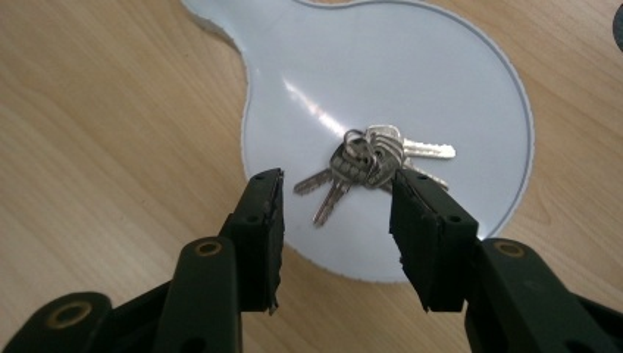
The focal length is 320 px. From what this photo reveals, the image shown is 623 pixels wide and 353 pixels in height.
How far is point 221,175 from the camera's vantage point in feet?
0.677

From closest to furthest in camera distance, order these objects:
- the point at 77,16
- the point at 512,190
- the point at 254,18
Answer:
the point at 512,190, the point at 254,18, the point at 77,16

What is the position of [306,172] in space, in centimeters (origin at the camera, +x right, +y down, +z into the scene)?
(-0.3, -0.2, 19.3)

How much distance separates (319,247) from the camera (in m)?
0.185

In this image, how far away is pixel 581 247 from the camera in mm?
186

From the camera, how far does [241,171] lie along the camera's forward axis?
0.205m

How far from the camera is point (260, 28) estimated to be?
0.203 meters

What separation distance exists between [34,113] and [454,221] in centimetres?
27.6

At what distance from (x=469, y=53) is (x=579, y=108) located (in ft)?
0.247

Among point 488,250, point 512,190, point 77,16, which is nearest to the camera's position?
point 488,250

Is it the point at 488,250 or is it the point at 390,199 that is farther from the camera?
the point at 390,199

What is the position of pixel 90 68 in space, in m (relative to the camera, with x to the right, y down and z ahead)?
(-0.153, -0.075, 0.220)

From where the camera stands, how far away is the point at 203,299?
5.5 cm

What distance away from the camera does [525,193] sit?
0.191 meters

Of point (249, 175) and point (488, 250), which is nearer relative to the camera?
point (488, 250)

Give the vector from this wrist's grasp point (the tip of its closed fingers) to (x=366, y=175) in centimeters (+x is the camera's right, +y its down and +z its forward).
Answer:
(2.4, -0.7, 7.7)

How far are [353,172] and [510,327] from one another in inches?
5.52

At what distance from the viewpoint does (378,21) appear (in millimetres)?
201

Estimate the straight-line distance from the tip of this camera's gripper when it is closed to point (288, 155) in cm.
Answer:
8.8

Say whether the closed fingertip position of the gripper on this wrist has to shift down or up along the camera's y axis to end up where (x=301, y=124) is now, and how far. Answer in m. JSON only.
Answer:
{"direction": "up", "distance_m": 0.038}

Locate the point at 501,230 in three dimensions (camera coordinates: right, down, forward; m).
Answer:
(0.114, 0.032, 0.190)

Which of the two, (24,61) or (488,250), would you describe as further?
(24,61)

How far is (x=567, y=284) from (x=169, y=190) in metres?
0.249

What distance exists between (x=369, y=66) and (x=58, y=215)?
0.228 metres

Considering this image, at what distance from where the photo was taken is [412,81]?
7.71 inches

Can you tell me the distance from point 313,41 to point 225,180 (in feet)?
0.344

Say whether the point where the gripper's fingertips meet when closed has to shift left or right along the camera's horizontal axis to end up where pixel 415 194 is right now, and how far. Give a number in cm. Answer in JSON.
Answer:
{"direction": "right", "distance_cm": 2.0}
